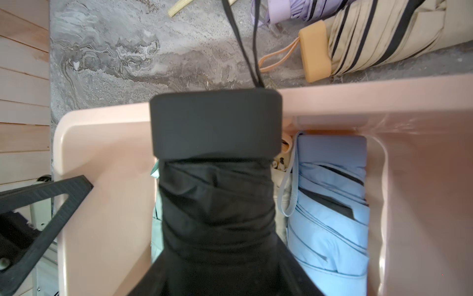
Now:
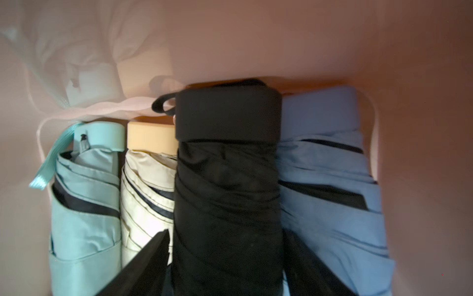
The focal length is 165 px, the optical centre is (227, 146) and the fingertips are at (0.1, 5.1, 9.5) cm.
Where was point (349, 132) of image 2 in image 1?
[354, 168]
